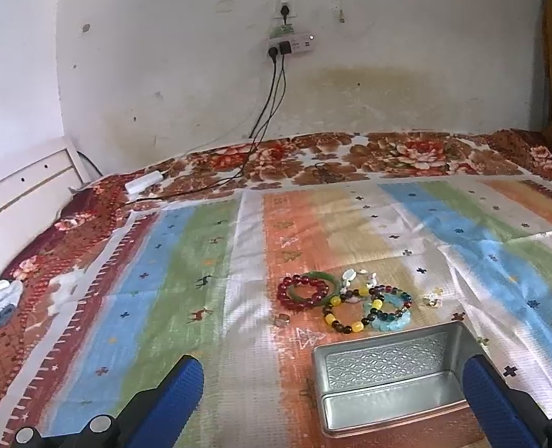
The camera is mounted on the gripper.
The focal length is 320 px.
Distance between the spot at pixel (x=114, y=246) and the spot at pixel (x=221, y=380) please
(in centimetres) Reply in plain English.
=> 52.4 centimetres or so.
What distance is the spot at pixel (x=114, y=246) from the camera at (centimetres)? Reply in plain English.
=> Estimated at 69.3 centimetres.
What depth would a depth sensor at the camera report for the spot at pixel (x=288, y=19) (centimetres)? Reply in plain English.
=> It's about 99.8 centimetres away.
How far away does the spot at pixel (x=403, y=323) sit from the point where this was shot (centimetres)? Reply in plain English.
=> 34.8 centimetres, roughly.
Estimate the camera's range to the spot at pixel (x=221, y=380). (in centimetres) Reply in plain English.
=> Roughly 30.2 centimetres from the viewpoint.
